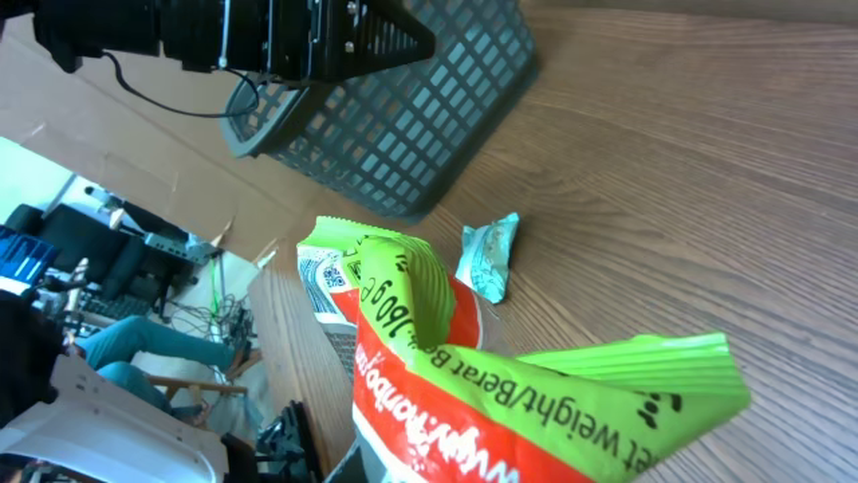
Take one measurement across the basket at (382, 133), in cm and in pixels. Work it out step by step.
True size ≈ 37.0 cm
Edges: (305, 174), (531, 36)
Size in the image = √((531 − 305)² + (174 − 36)²) = 265 px
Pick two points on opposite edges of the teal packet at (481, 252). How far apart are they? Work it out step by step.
True size ≈ 5.4 cm
Edges: (463, 249), (508, 258)
Size in the image = √((508 − 463)² + (258 − 249)²) = 46 px
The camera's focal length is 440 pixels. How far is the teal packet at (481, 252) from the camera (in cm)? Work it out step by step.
Distance = focal length × true size ÷ size in the image = 440 × 5.4 ÷ 46 = 51.7 cm
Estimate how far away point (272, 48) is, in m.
0.256
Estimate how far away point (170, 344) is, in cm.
215.6
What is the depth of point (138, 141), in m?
0.777
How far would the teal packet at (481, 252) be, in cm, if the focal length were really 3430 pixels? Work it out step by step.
Distance = focal length × true size ÷ size in the image = 3430 × 5.4 ÷ 46 = 402.7 cm
